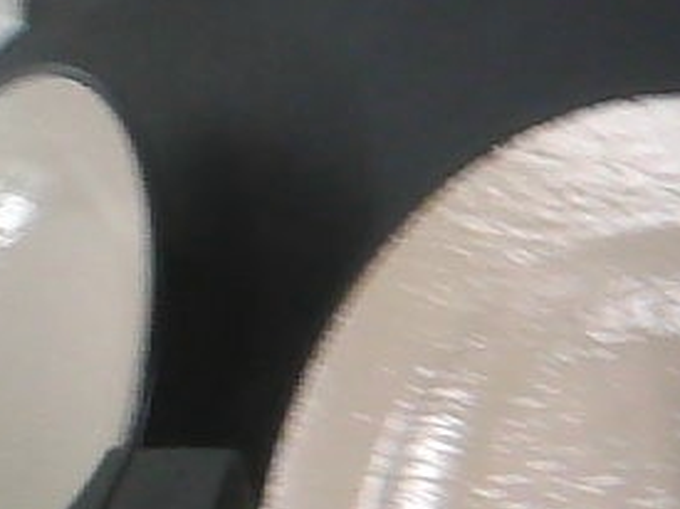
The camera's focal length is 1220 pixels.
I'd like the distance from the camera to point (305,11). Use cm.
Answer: About 43.7 centimeters.
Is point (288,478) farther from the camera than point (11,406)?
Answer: Nope
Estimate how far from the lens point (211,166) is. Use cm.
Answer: I'd say 46.1 centimeters.
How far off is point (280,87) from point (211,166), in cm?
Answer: Looks like 4.4 centimeters.
